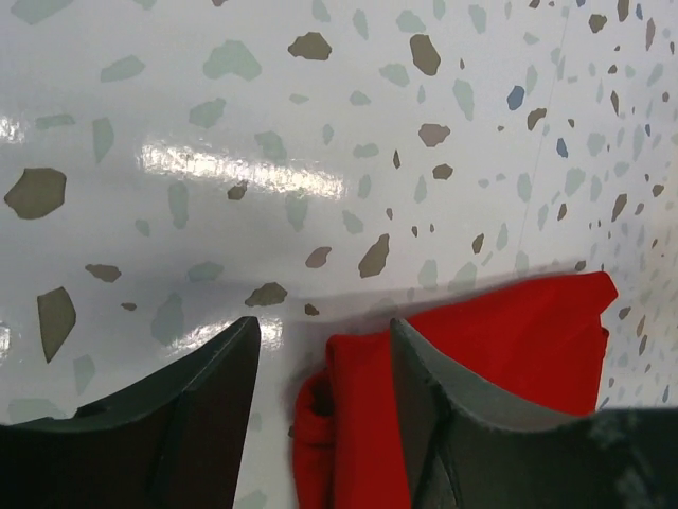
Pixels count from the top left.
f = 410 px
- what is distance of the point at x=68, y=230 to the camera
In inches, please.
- about 5.6 inches
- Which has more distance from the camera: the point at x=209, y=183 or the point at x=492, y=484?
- the point at x=209, y=183
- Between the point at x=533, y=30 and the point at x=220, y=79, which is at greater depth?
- the point at x=533, y=30
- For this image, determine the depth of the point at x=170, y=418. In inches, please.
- about 2.8 inches
